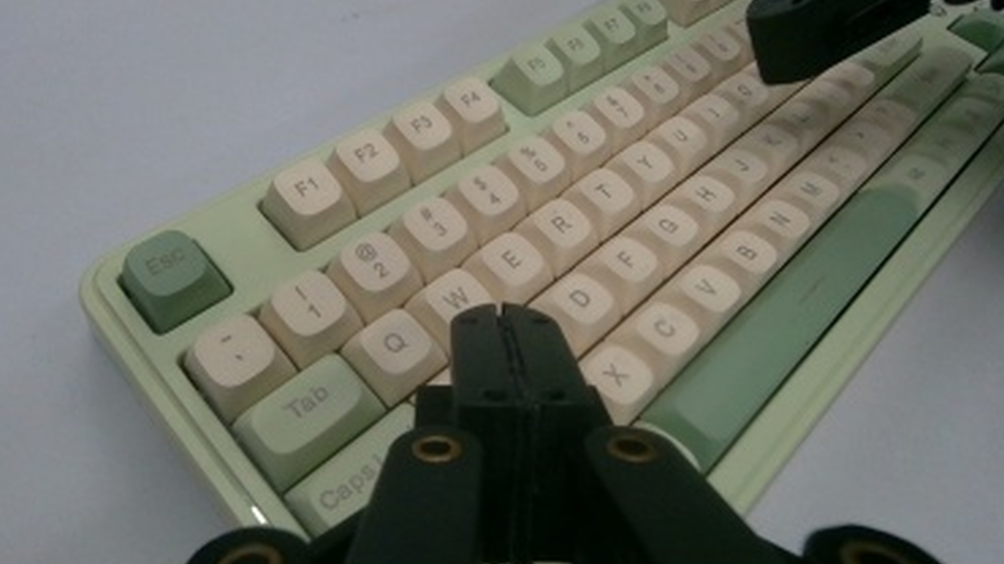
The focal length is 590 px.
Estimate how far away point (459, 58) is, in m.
0.244
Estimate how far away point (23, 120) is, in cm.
20.7
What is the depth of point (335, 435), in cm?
12.0
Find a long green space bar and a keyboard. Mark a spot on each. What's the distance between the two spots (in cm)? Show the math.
Long green space bar: pixel (709, 402), depth ≈ 13.2 cm
Keyboard: pixel (717, 215), depth ≈ 16.3 cm
Offset in the image plane ≈ 5.0 cm
Depth offset = 16.3 - 13.2 = 3.1 cm
Straight-line distance = √(offset in the image plane² + depth offset²) = √(5.0² + 3.1²) = 5.9 cm
